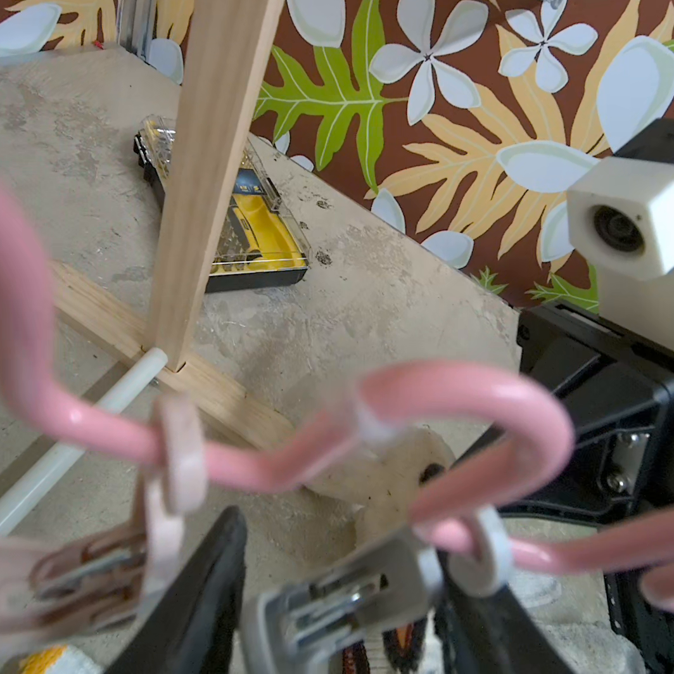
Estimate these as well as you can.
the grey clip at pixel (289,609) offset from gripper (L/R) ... 0.4 inches to the left
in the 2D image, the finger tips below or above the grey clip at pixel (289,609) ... above
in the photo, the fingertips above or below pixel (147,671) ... above
